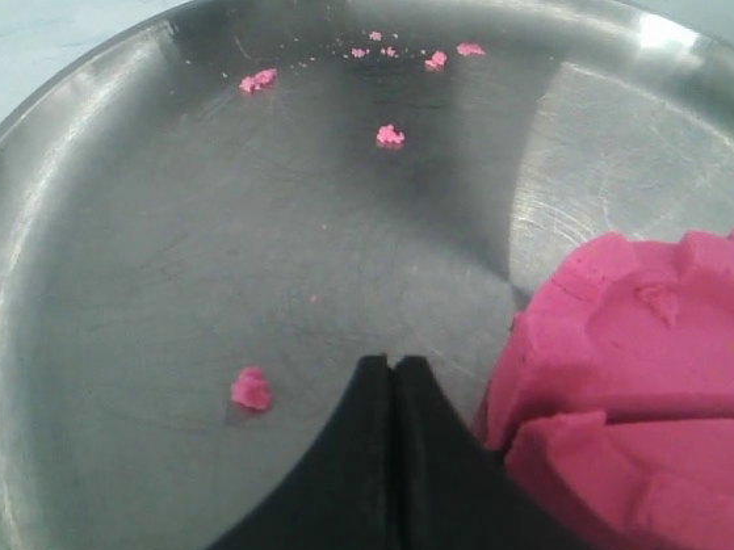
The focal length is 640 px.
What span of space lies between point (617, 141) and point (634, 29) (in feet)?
0.16

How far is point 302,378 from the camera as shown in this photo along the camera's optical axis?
0.14 m

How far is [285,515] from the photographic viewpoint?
71mm

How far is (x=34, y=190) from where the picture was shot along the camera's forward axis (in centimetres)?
15.6

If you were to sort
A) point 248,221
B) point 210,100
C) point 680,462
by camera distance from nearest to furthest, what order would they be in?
point 680,462 → point 248,221 → point 210,100

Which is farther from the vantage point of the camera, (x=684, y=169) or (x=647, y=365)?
(x=684, y=169)

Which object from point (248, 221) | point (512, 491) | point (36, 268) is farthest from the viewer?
point (248, 221)

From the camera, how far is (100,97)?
17.3 cm

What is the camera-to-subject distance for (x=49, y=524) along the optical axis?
0.12 metres

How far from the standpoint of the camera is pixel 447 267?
0.545ft

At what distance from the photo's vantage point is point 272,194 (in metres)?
0.17

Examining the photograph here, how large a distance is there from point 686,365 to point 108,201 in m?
0.14

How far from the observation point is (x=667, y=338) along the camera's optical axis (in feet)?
0.40

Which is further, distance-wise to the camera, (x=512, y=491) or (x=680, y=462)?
(x=680, y=462)

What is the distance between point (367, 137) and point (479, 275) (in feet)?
0.19

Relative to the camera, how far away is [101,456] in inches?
5.15

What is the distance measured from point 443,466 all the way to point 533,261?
3.87 inches

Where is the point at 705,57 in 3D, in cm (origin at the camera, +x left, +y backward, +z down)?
(-11.5, -21.4, -7.4)

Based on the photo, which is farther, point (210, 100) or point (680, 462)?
point (210, 100)

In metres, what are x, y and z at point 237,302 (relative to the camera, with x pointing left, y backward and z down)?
(0.031, -0.154, 0.006)

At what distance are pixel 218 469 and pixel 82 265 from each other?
0.06 m

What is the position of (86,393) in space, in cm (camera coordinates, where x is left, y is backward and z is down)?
(5.8, -13.7, 2.4)

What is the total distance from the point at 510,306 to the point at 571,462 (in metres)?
0.06
